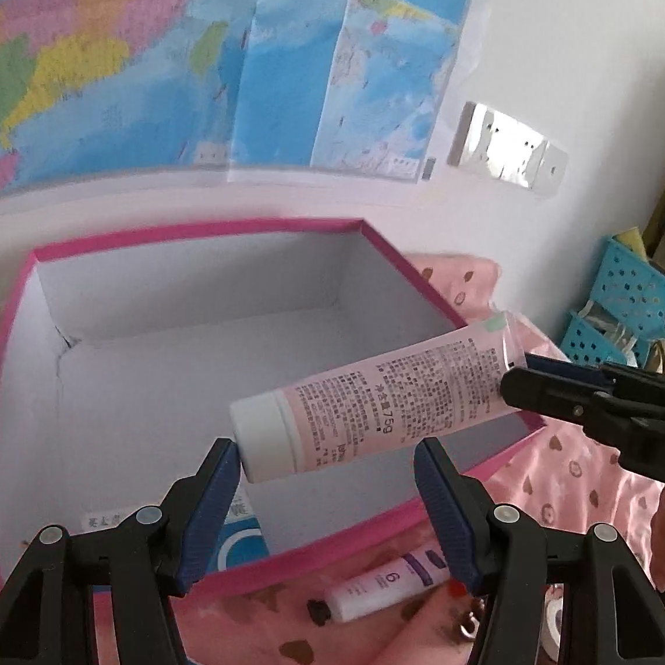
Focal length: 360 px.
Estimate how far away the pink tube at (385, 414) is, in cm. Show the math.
True size: about 3.6 cm
Endpoints: (367, 359), (397, 448)
Apparent size = sqrt((397 - 367)^2 + (448 - 359)^2) = 94 px
Depth = focal length * true size / apparent size = 360 * 3.6 / 94 = 13.8 cm
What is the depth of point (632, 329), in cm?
61.9
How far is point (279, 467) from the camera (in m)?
0.116
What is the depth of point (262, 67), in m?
0.216
